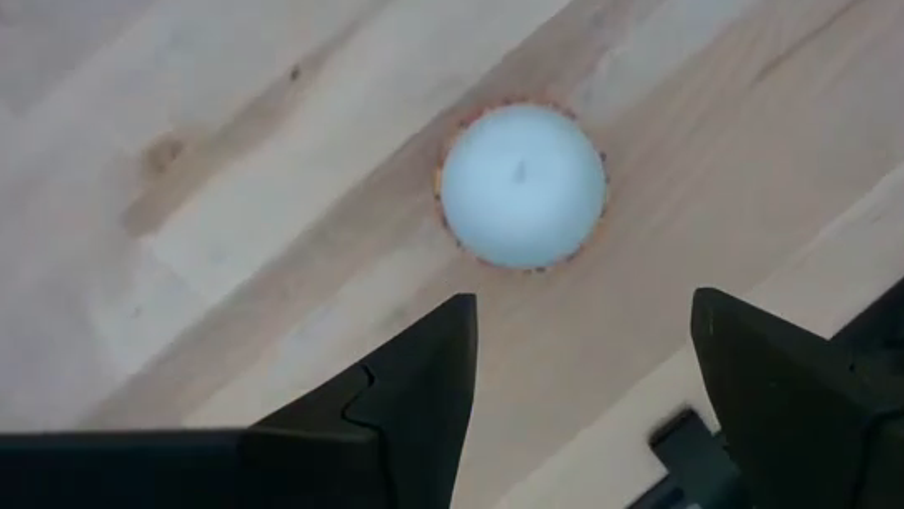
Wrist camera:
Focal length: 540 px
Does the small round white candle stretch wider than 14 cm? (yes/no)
no
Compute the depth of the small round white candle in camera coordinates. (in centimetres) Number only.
18.7
